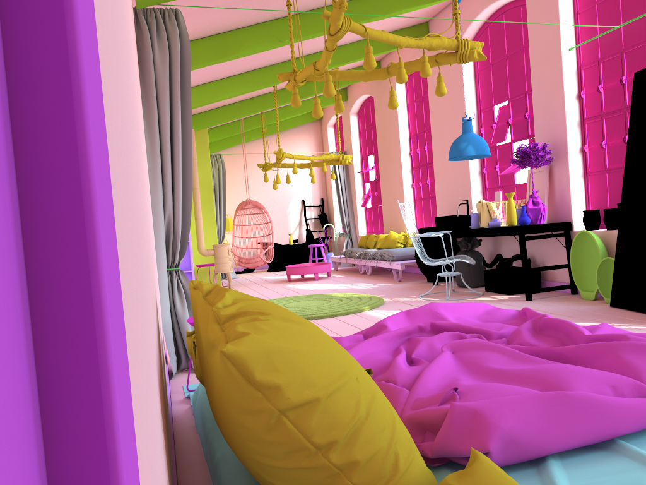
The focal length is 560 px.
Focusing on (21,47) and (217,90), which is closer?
(21,47)

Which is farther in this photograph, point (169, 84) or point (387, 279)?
point (387, 279)

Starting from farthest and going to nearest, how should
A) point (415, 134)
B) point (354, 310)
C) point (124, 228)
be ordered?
point (415, 134)
point (354, 310)
point (124, 228)

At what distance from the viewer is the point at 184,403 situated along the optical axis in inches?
132

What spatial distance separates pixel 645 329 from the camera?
4.27 m

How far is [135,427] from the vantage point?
36 centimetres

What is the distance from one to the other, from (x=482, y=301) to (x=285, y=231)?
8.97 metres

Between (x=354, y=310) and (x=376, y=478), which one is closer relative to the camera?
(x=376, y=478)

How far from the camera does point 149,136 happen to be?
4216mm

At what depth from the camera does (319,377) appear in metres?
1.30

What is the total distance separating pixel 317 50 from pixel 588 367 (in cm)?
715

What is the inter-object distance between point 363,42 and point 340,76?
369cm

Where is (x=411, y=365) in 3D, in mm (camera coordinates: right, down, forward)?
(385, 512, 2449)

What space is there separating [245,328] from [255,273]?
12112 mm

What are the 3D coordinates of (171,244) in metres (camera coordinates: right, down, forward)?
(-1.15, -0.03, 4.27)

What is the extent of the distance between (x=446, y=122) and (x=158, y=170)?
5677 mm

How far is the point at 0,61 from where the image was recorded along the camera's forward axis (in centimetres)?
17

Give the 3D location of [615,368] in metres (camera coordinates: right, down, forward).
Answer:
(1.08, 0.44, 2.06)

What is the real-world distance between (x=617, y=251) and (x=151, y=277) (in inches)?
200

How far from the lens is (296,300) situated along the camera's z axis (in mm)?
7290

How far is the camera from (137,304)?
0.55m

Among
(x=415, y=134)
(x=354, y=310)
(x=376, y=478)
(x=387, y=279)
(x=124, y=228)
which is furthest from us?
(x=415, y=134)

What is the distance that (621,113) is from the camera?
577 cm
